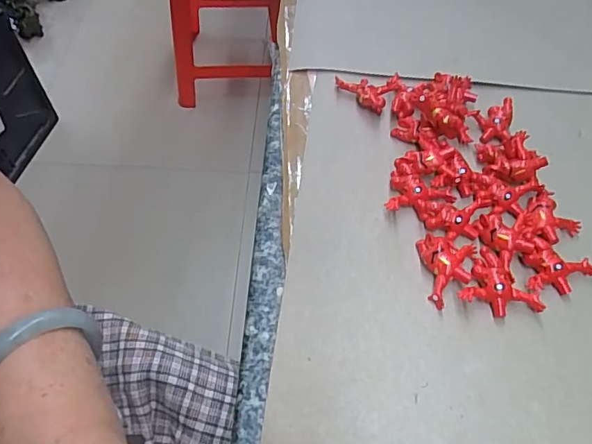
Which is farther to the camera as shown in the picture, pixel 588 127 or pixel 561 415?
pixel 588 127

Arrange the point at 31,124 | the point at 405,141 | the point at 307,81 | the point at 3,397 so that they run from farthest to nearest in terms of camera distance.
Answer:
the point at 31,124
the point at 307,81
the point at 405,141
the point at 3,397

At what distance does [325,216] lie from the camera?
1.098ft

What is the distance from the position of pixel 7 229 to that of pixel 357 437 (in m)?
0.221

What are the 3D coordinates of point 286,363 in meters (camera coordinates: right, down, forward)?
(-0.005, 0.079, 0.273)

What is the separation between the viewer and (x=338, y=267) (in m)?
0.311

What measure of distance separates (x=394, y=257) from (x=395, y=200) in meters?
0.039

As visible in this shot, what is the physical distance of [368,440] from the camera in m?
0.252

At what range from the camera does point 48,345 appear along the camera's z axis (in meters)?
0.237

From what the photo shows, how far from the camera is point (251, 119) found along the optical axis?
1.565m

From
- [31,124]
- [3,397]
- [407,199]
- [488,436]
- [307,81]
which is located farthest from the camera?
[31,124]

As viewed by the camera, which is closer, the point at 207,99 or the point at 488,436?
the point at 488,436

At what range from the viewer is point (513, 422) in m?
0.258

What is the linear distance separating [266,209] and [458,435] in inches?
7.35

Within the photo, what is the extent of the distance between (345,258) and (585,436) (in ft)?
0.540

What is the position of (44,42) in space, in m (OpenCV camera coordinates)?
(-0.861, -0.615, 1.714)

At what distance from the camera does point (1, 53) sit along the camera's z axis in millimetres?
1209

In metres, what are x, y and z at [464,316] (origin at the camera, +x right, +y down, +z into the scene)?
(0.103, 0.058, 0.295)

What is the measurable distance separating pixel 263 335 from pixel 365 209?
0.362 ft

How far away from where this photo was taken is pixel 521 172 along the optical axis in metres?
0.342

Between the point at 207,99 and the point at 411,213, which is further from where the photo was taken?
the point at 207,99

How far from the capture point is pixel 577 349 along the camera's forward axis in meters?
0.285

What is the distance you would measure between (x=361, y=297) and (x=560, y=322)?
0.124 m
